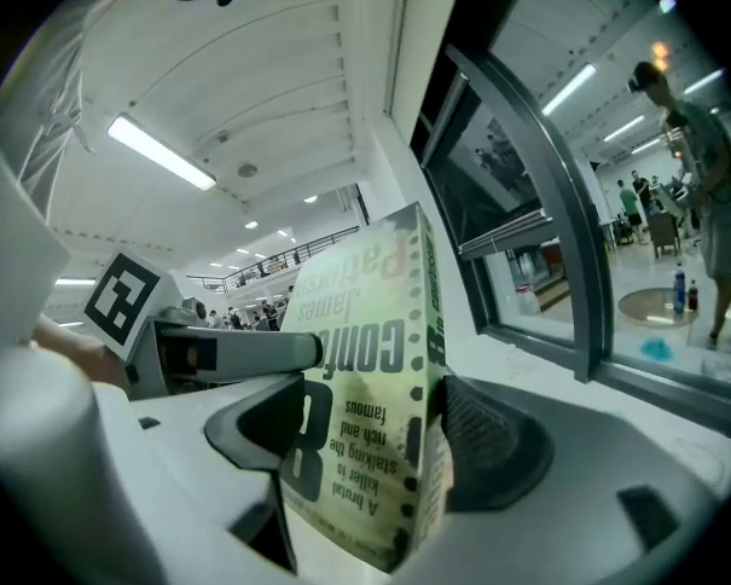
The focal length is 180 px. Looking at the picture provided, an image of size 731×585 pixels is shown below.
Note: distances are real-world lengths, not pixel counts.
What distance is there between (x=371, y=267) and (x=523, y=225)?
0.896m

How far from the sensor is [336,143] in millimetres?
1873

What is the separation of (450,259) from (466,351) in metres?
0.709

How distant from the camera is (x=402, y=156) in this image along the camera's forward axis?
1296mm

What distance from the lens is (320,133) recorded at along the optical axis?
64.39 inches

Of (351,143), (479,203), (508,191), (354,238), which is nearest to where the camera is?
(354,238)

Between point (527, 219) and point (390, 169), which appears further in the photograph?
point (390, 169)

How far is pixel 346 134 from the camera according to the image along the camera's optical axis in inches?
69.77

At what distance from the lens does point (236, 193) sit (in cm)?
206.2

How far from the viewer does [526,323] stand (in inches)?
42.35

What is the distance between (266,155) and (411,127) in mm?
1632

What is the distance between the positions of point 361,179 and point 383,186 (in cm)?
87.6

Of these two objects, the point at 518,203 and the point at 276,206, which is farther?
the point at 276,206

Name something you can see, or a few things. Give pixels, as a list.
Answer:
- book (365, 457)

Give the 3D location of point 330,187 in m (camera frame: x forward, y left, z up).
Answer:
(2.400, 0.515, 1.513)

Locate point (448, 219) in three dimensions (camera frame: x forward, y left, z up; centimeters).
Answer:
(126.6, -64.0, 56.3)

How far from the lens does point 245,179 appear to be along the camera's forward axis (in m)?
1.875

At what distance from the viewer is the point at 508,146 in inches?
20.95
